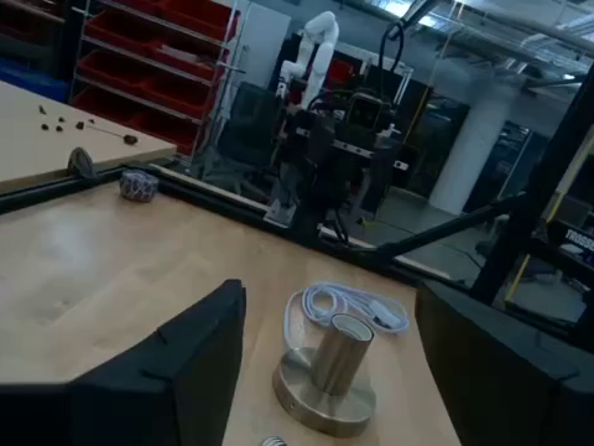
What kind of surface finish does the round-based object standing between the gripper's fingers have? Smooth, shiny metallic
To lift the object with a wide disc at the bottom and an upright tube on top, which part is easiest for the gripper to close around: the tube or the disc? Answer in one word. Tube
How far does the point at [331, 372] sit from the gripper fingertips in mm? 266 mm.
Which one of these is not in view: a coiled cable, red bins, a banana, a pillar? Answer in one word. Banana
